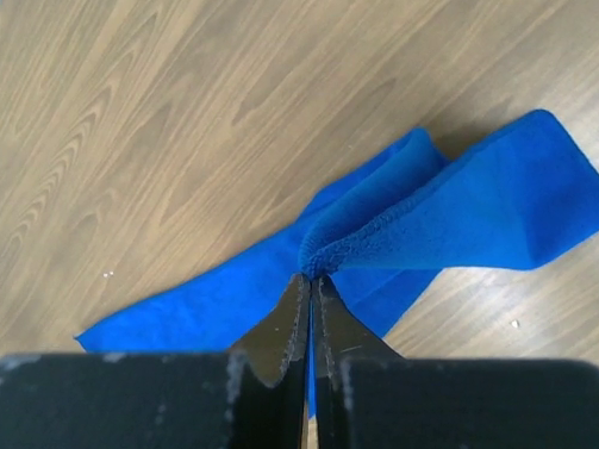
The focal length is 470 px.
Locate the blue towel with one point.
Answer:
(462,212)

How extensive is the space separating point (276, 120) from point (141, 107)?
0.500 ft

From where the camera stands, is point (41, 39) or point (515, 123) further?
point (41, 39)

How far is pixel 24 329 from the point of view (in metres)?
0.624

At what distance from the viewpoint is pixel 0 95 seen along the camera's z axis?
553 millimetres

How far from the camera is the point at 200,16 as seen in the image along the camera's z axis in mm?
421

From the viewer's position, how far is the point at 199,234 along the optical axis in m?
0.469

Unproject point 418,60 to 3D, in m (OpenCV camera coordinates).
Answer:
(0.096, -0.130, 0.357)

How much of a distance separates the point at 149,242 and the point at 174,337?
0.110m

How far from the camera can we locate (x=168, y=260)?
1.617ft

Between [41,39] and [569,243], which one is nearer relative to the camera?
[569,243]

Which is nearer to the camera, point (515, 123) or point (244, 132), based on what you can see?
point (515, 123)

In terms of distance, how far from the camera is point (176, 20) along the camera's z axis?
0.433m

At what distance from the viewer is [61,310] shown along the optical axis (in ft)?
1.909

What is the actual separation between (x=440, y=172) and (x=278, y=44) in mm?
179

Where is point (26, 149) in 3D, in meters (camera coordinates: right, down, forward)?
(-0.320, -0.089, 0.550)

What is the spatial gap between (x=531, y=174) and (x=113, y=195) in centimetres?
41.0

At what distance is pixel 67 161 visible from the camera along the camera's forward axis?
0.523 m
